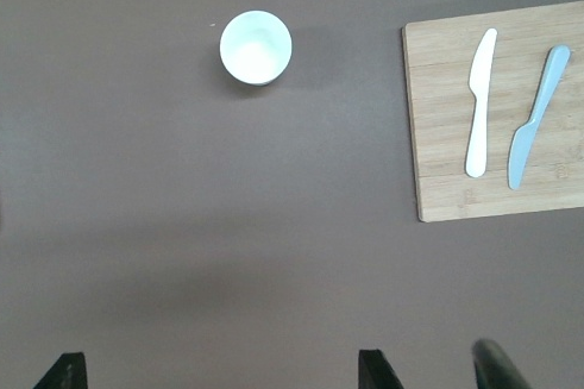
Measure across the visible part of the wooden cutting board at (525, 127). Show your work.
Physical span ≈ 23.9 cm
Edge pixels: (513, 10), (534, 211)
Apparent span = √((534 - 513)² + (211 - 10)²) = 202 px
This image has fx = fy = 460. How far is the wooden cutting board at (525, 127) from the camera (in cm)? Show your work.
Depth = focal length · physical span / apparent span = 460 · 23.9 / 202 = 54.4 cm
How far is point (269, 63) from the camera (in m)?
0.555
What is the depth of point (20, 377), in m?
0.614
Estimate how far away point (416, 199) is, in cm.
56.4
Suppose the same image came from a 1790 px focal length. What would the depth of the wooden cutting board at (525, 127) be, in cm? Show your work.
Depth = focal length · physical span / apparent span = 1790 · 23.9 / 202 = 211.8 cm
